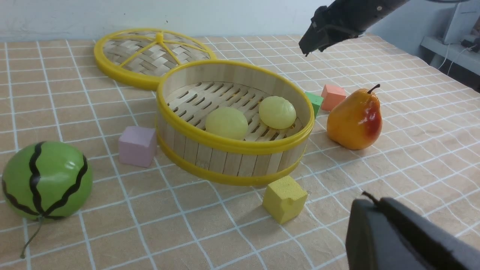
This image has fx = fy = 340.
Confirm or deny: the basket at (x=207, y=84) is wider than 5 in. Yes
